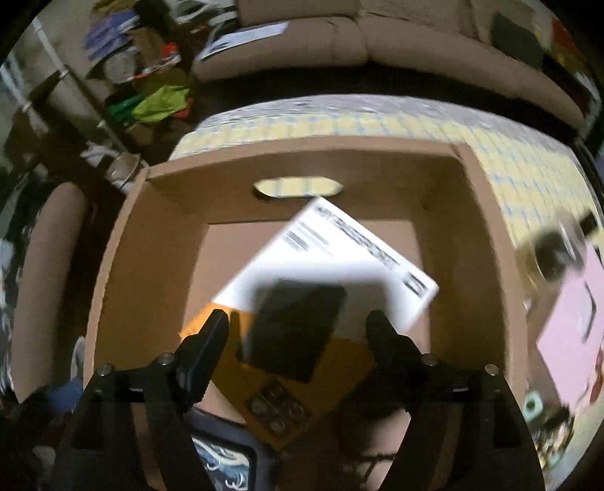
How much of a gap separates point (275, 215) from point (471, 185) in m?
0.151

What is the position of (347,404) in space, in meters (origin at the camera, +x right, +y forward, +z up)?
(0.035, 0.132, -0.106)

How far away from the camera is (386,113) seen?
0.250 metres

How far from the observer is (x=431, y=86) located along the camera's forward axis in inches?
21.10

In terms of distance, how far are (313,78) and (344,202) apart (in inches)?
27.02

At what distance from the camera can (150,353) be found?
137 millimetres

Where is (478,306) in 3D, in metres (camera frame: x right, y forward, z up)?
(0.089, 0.085, -0.027)

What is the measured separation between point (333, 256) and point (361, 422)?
0.391 feet

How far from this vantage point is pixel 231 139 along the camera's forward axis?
10.75 inches

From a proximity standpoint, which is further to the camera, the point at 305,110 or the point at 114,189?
the point at 114,189

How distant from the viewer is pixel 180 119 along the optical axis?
2.844 feet

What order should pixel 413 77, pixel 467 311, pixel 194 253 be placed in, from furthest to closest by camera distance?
pixel 413 77
pixel 194 253
pixel 467 311

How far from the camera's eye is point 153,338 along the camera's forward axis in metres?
0.143

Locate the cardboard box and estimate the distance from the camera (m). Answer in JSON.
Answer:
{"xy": [113, 272], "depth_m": 0.115}

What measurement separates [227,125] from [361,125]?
188 millimetres

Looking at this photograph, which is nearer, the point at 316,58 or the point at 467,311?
the point at 467,311

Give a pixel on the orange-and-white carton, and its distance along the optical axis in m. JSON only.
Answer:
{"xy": [339, 260], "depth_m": 0.138}

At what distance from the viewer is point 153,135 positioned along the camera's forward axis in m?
0.977

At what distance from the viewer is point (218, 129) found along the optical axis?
0.293 meters
